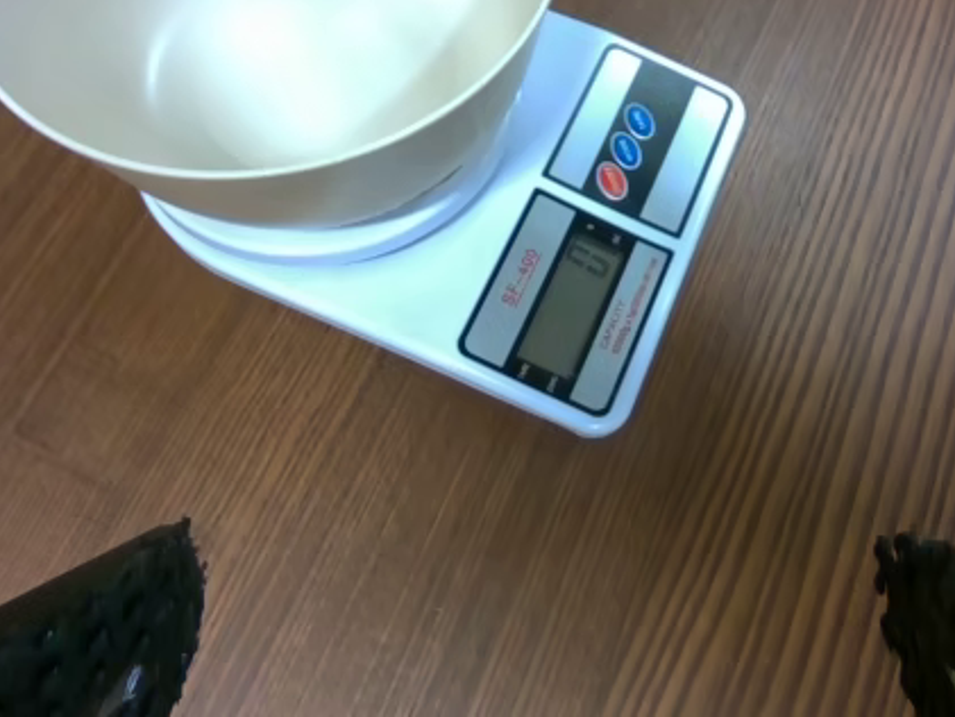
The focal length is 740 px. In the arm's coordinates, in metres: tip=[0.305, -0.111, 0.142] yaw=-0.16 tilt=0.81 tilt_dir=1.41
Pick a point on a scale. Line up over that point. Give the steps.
Scale: at (509, 282)
Where the gripper would land: (556, 579)
Offset right in the image ≈ -0.018 m
Offset up in the image ≈ 0.096 m
Image right, in the arm's axes = (cos(yaw), sin(yaw)) = (cos(-0.16), sin(-0.16)) = (0.987, -0.159)
Image up, in the arm's axes = (-sin(yaw), cos(yaw)) = (0.159, 0.987)
Move = offset right * image right + offset up * image up = -0.018 * (0.987, -0.159) + 0.096 * (0.159, 0.987) = (-0.003, 0.098) m
Target = tip + move = (0.305, -0.111) + (-0.003, 0.098) = (0.302, -0.013) m
Length of the move = sqrt((-0.003)^2 + 0.098^2) = 0.098 m
Already lined up (within 0.02 m)? 0.098 >= 0.02, so no
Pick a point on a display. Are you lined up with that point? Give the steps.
Display: at (590, 264)
Where the gripper would land: (556, 579)
Offset right in the image ≈ 0.011 m
Offset up in the image ≈ 0.105 m
Image right, in the arm's axes = (cos(yaw), sin(yaw)) = (cos(-0.16), sin(-0.16)) = (0.987, -0.159)
Image up, in the arm's axes = (-sin(yaw), cos(yaw)) = (0.159, 0.987)
Move = offset right * image right + offset up * image up = 0.011 * (0.987, -0.159) + 0.105 * (0.159, 0.987) = (0.028, 0.102) m
Target = tip + move = (0.305, -0.111) + (0.028, 0.102) = (0.333, -0.009) m
Length of the move = sqrt(0.028^2 + 0.102^2) = 0.106 m
Lined up (within 0.02 m)? 0.106 >= 0.02, so no
